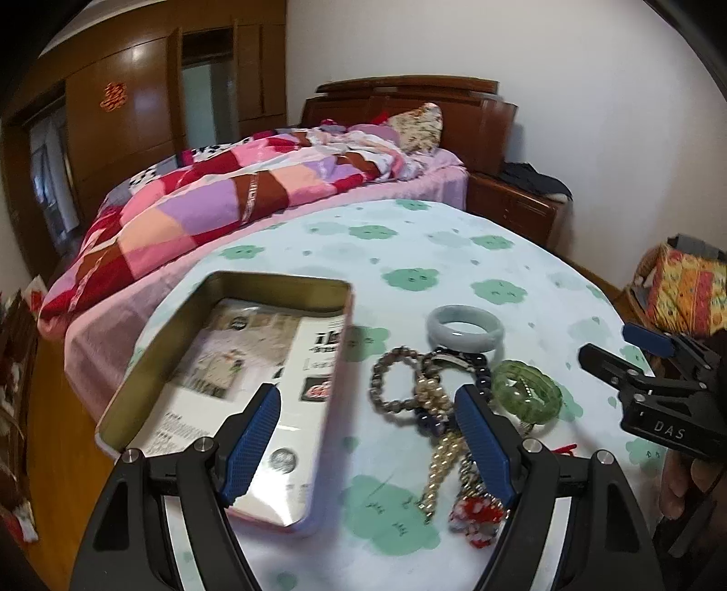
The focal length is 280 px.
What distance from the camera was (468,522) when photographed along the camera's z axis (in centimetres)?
11.6

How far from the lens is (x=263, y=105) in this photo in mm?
2396

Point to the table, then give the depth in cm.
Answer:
(455,255), 35.5 cm

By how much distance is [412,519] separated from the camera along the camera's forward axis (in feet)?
0.436

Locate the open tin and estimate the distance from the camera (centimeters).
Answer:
[227,364], 21.5 centimeters

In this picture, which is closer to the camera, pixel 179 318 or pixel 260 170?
pixel 179 318

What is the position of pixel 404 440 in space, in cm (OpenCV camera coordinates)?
(2.6, 8.7, 17.6)

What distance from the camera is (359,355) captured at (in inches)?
9.28

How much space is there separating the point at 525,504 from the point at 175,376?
0.252 m

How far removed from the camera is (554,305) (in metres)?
0.278

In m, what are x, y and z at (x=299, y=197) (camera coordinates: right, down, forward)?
(-0.226, -0.391, 0.867)

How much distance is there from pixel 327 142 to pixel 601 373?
158.8 centimetres

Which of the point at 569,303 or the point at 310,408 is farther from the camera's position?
the point at 569,303

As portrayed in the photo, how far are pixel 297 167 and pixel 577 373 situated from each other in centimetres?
105.2

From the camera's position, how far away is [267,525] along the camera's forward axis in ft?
0.319

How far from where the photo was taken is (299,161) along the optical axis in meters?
0.990

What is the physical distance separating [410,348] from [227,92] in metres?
3.559

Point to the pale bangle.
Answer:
(465, 328)

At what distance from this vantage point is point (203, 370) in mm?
206

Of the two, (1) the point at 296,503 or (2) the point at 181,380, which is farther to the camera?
(2) the point at 181,380
